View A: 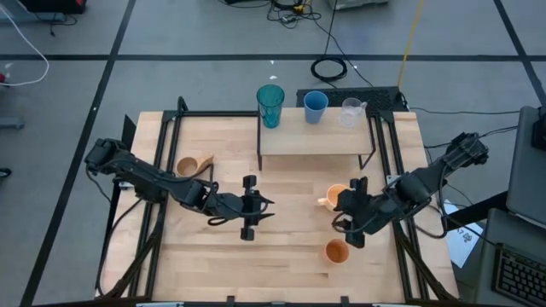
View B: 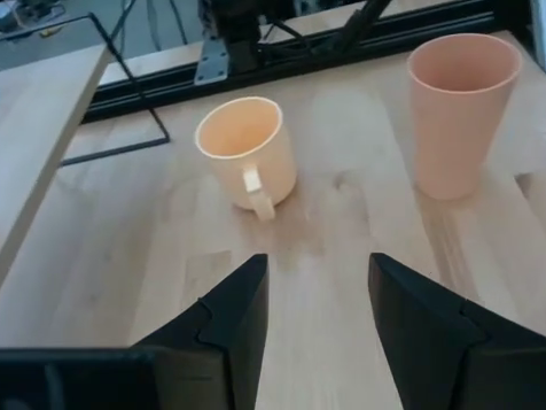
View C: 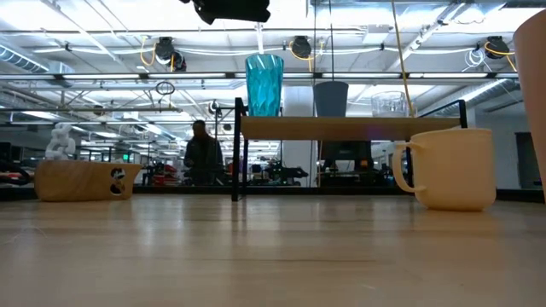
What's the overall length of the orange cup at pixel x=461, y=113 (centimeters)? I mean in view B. Roughly 14.0 cm
